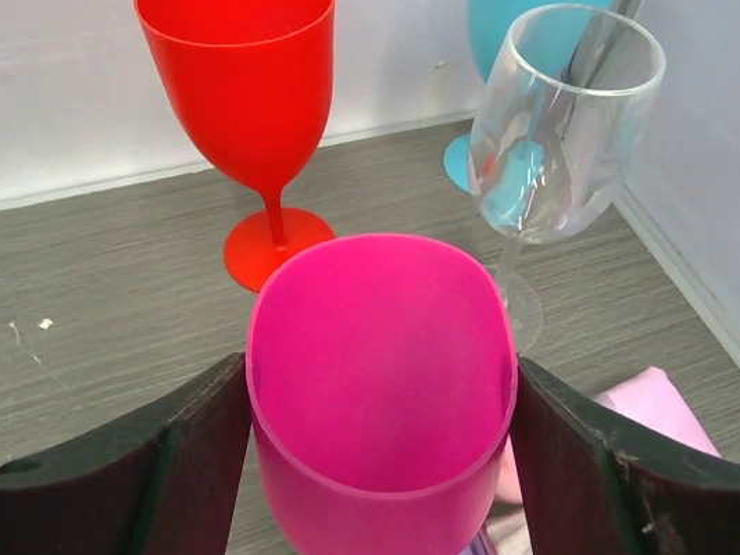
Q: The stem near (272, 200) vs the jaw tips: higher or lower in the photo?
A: Higher
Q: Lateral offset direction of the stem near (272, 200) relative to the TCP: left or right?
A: Left
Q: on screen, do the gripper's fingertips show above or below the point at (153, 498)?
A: Above
